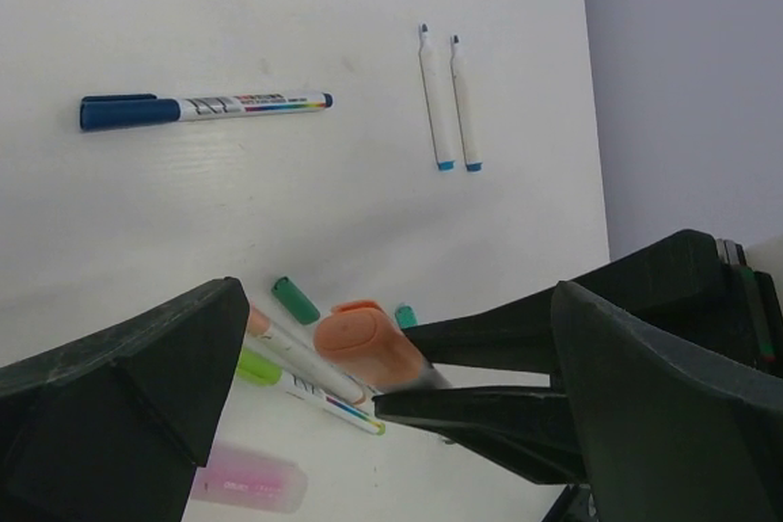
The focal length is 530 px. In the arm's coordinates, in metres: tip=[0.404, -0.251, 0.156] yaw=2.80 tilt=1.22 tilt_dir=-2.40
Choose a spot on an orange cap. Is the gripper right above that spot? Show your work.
Orange cap: at (357, 338)
Spot straight below the gripper: (152, 282)
Error right in the picture ≈ 0.000 m
Error up in the picture ≈ -0.015 m
Picture right, in the arm's axes = (cos(yaw), sin(yaw)) = (cos(2.80), sin(2.80)) = (-0.942, 0.335)
Picture up, in the arm's axes = (-sin(yaw), cos(yaw)) = (-0.335, -0.942)
Move = error right × picture right + error up × picture up = 0.000 × (-0.942, 0.335) + (-0.015) × (-0.335, -0.942) = (0.005, 0.014) m
Target = tip + move = (0.404, -0.251) + (0.005, 0.014) = (0.409, -0.237) m
Length of the move = √(0.005² + 0.014²) = 0.015 m
Lined up (within 0.02 m)? 0.015 < 0.02, so yes
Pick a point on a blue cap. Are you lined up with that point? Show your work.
Blue cap: at (103, 111)
Spot straight below the gripper: (152, 282)
Error right in the picture ≈ -0.029 m
Error up in the picture ≈ 0.070 m
Picture right, in the arm's axes = (cos(yaw), sin(yaw)) = (cos(2.80), sin(2.80)) = (-0.942, 0.335)
Picture up, in the arm's axes = (-sin(yaw), cos(yaw)) = (-0.335, -0.942)
Move = error right × picture right + error up × picture up = -0.029 × (-0.942, 0.335) + 0.070 × (-0.335, -0.942) = (0.004, -0.076) m
Target = tip + move = (0.404, -0.251) + (0.004, -0.076) = (0.408, -0.327) m
Length of the move = √(0.004² + (-0.076)²) = 0.076 m
Lined up (within 0.02 m)? 0.076 ≥ 0.02, so no
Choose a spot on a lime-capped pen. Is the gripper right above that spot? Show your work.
Lime-capped pen: at (254, 369)
Spot straight below the gripper: (152, 282)
Error right in the picture ≈ 0.052 m
Error up in the picture ≈ -0.045 m
Picture right, in the arm's axes = (cos(yaw), sin(yaw)) = (cos(2.80), sin(2.80)) = (-0.942, 0.335)
Picture up, in the arm's axes = (-sin(yaw), cos(yaw)) = (-0.335, -0.942)
Move = error right × picture right + error up × picture up = 0.052 × (-0.942, 0.335) + (-0.045) × (-0.335, -0.942) = (-0.034, 0.060) m
Target = tip + move = (0.404, -0.251) + (-0.034, 0.060) = (0.370, -0.191) m
Length of the move = √((-0.034)² + 0.060²) = 0.069 m
Lined up (within 0.02 m)? 0.069 ≥ 0.02, so no
